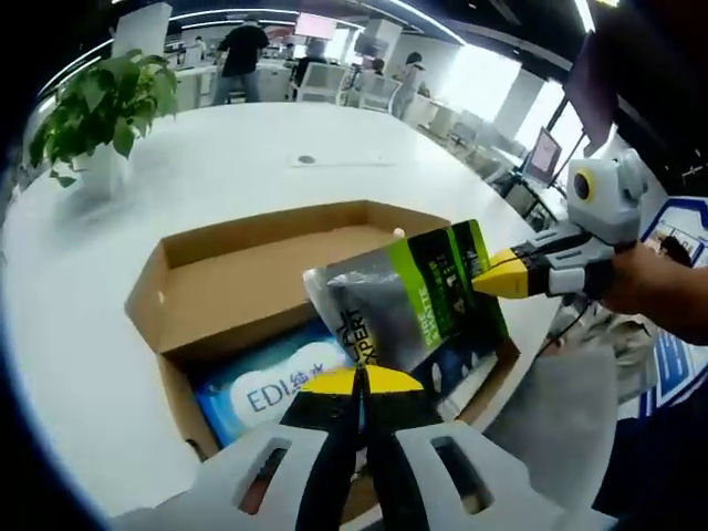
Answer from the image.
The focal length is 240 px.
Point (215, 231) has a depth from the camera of 237 mm.
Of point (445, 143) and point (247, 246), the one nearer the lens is point (247, 246).
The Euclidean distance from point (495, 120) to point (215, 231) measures 5276 mm.
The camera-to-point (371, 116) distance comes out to 935 mm.
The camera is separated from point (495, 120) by 3561 mm.
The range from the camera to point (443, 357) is 148 mm.
